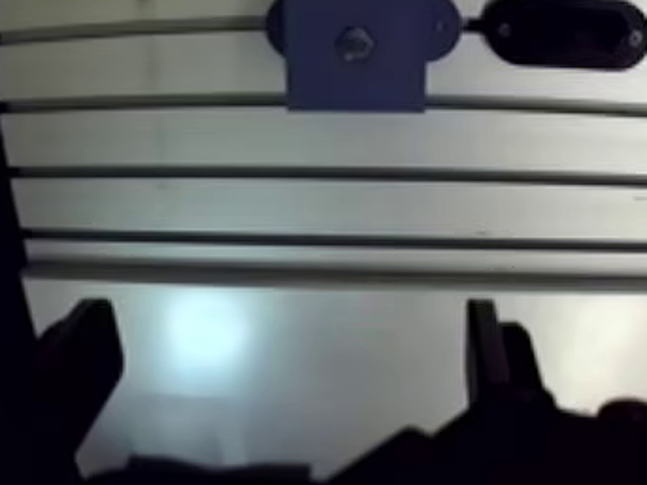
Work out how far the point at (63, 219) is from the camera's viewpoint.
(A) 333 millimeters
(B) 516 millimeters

(B) 516 millimeters

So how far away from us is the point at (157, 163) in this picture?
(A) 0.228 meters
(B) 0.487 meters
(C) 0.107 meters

(B) 0.487 meters

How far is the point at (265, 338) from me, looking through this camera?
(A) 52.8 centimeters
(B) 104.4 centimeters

(A) 52.8 centimeters

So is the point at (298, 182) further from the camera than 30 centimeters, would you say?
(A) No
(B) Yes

(B) Yes

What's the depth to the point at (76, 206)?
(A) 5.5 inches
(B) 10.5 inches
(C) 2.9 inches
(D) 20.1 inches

(D) 20.1 inches

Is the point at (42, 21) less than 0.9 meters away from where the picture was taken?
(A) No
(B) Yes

(B) Yes

